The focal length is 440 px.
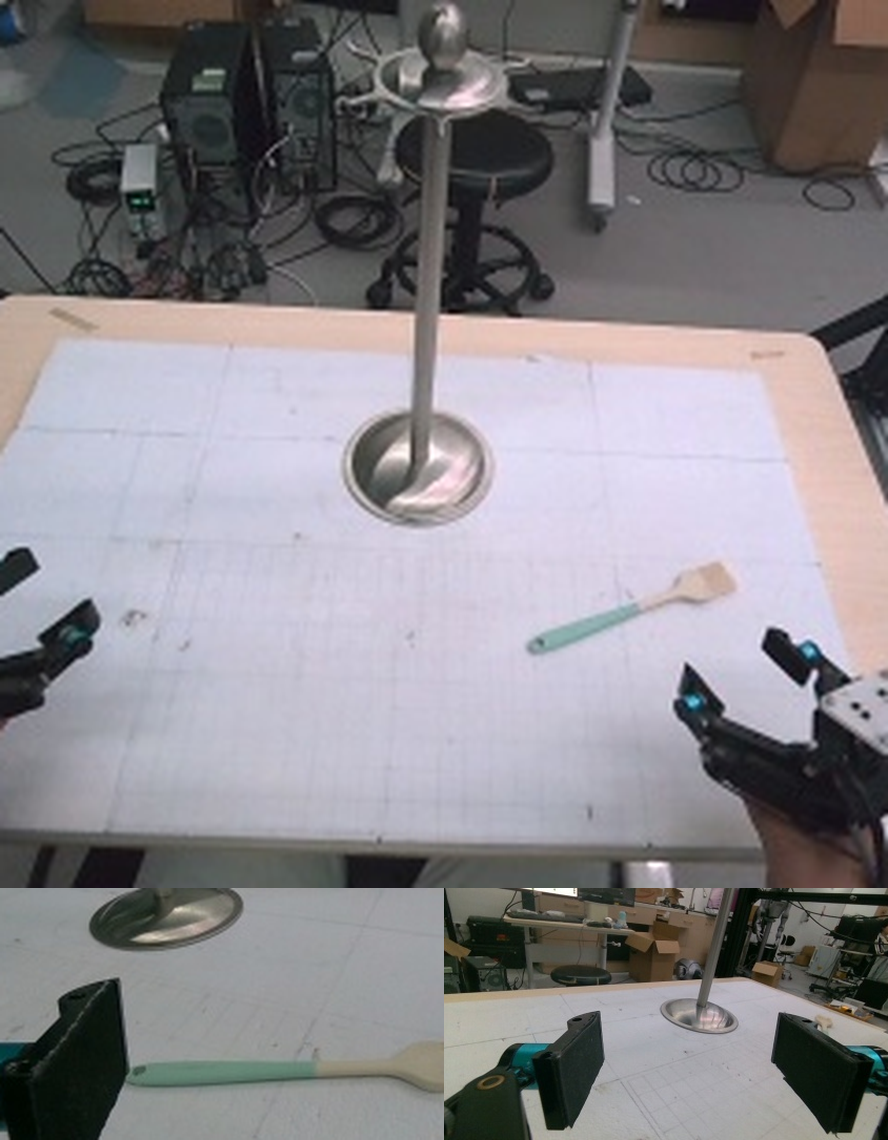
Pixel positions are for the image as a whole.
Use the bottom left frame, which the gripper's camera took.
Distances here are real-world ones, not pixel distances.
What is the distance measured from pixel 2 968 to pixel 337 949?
27.5cm

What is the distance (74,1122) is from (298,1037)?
202mm

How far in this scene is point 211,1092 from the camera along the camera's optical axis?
0.24 meters

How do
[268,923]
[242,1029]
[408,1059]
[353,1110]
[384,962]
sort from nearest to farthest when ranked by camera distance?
[353,1110], [408,1059], [242,1029], [384,962], [268,923]

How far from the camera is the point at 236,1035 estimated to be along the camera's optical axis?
27.3cm

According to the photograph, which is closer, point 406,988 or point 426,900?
point 406,988

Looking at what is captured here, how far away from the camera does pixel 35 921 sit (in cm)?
44.4

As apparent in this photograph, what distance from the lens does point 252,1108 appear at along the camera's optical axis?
227mm

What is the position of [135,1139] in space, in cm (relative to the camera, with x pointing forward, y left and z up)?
(22.1, 4.2, -6.1)

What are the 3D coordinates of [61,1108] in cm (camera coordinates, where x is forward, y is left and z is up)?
(7.2, 2.5, -1.5)

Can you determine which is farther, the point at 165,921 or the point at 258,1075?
the point at 165,921

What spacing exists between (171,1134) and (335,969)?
0.17 metres

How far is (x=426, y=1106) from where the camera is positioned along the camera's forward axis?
0.706 ft

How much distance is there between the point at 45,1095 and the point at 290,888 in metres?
0.41

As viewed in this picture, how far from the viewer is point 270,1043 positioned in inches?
10.39

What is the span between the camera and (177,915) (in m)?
0.40

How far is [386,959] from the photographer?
0.32m

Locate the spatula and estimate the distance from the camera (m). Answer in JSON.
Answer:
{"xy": [288, 1071], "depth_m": 0.242}
